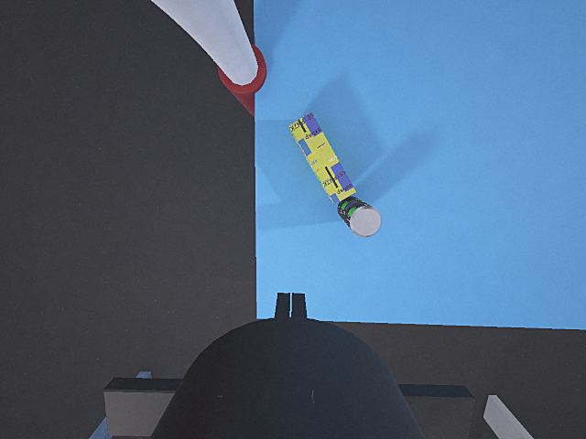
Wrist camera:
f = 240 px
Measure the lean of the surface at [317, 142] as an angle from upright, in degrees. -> 90
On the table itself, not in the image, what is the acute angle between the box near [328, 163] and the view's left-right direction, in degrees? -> 58
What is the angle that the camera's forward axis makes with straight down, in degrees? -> 13
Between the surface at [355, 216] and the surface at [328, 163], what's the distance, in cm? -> 11.0
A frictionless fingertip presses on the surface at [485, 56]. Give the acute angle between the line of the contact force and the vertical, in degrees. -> 0
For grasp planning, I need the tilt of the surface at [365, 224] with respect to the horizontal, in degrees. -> 0
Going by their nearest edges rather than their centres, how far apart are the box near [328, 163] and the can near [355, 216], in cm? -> 1.2
